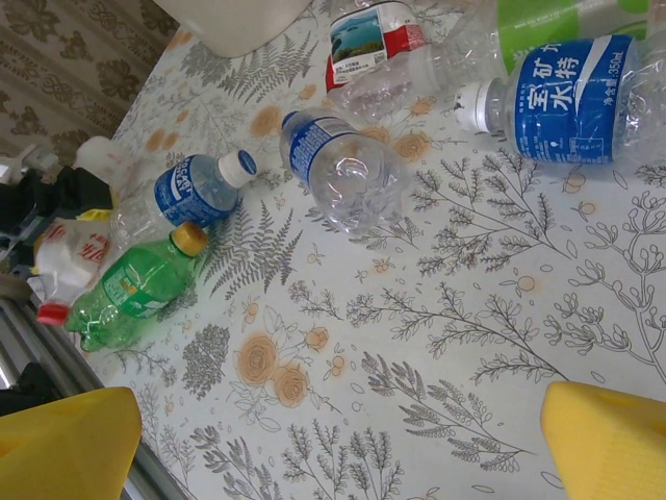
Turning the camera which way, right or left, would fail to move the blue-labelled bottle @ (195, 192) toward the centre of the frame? Right.
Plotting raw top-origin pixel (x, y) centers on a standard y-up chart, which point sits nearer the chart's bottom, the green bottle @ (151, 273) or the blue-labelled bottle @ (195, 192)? The blue-labelled bottle.
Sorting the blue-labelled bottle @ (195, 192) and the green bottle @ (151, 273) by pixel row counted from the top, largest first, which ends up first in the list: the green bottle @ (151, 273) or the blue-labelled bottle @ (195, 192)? The green bottle.
